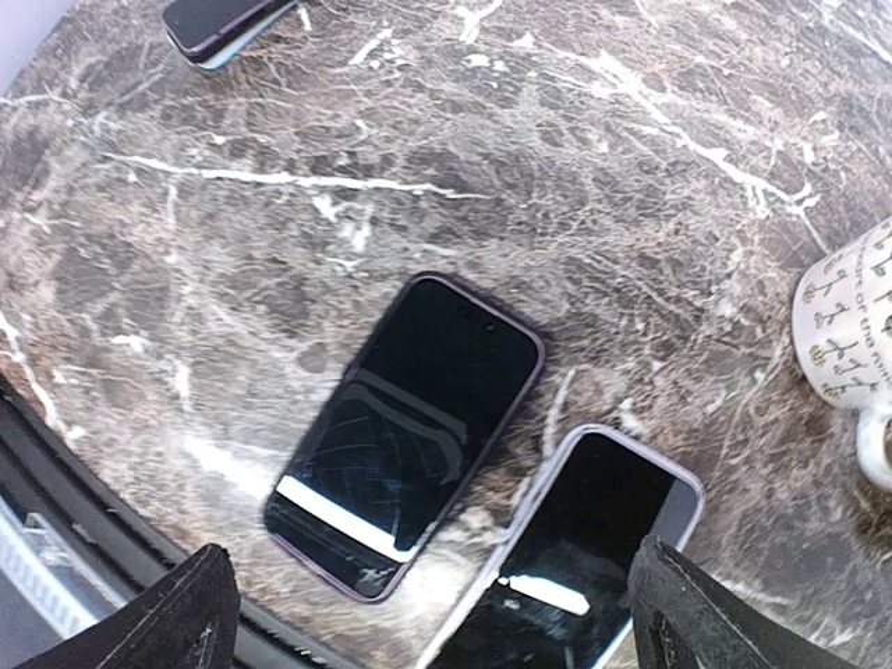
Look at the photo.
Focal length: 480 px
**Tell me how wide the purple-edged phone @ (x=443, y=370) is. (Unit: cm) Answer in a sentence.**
The purple-edged phone @ (x=443, y=370) measures 7.2 cm across.

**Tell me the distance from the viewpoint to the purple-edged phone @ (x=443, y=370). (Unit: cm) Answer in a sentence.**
The purple-edged phone @ (x=443, y=370) has a depth from the camera of 21.2 cm.

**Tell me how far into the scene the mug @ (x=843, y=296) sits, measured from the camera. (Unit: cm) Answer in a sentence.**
The z-distance from the camera to the mug @ (x=843, y=296) is 15.9 cm.

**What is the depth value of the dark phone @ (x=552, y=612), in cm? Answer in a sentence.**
The estimated depth of the dark phone @ (x=552, y=612) from the camera is 18.3 cm.

